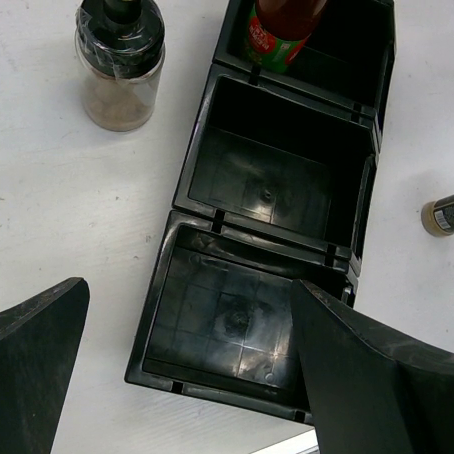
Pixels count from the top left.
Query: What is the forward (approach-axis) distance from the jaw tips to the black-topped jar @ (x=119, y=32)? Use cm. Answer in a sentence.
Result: In the pointing direction, the distance still to close between the jaws and the black-topped jar @ (x=119, y=32) is 18.0 cm.
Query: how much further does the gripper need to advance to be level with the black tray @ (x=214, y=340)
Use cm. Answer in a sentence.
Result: The along-axis distance from the fingertips to the black tray @ (x=214, y=340) works out to 7.0 cm.
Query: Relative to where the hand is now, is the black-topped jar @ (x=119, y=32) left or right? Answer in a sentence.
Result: To reach the black-topped jar @ (x=119, y=32), the hand has to go left.
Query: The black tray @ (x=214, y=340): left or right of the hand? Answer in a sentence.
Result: The side of the gripper that the black tray @ (x=214, y=340) is on is the right.
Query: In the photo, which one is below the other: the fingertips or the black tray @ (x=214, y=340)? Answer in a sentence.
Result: The black tray @ (x=214, y=340) appears below the fingertips in the photo.
